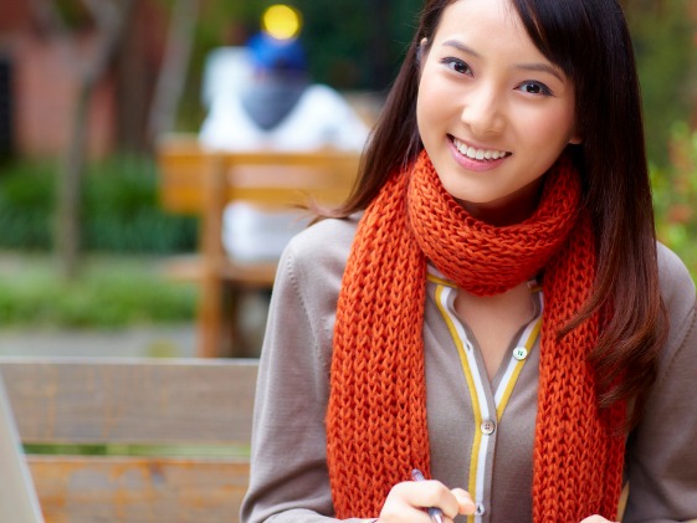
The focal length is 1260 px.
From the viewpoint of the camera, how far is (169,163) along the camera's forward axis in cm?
594

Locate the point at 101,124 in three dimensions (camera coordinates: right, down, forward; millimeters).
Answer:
(-3213, -1776, 16482)

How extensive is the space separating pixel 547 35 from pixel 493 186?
0.80ft

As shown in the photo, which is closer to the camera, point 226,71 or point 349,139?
point 349,139

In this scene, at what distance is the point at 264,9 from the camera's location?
1343 cm

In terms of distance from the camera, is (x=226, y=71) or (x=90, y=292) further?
(x=226, y=71)

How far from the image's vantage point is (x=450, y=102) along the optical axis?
1930 millimetres

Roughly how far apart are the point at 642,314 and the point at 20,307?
6.75 meters

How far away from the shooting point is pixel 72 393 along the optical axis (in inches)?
100

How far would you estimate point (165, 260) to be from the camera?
10.7 meters

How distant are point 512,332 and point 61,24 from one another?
843cm

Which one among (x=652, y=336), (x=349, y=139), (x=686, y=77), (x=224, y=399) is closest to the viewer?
(x=652, y=336)

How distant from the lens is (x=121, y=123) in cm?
1460

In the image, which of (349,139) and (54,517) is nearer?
(54,517)

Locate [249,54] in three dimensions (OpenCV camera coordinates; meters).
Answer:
(-0.74, -1.54, 9.39)

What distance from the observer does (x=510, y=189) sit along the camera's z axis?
1.96 metres

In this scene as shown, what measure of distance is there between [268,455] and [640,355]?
0.62m

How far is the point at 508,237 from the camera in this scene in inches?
76.9

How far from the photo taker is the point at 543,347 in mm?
2031

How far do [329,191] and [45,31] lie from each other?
11809 mm

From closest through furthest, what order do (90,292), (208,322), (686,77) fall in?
(208,322) < (90,292) < (686,77)

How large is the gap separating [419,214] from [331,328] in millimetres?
242

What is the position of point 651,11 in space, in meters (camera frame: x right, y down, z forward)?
(2.67, -2.20, 11.12)
